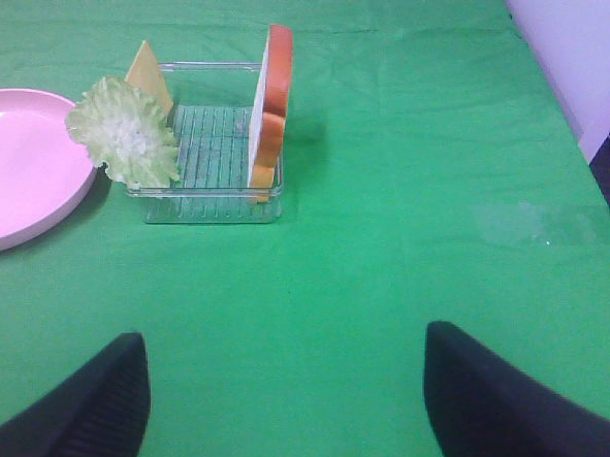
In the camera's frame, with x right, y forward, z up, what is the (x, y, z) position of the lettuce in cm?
(-13.9, 44.5, 9.2)
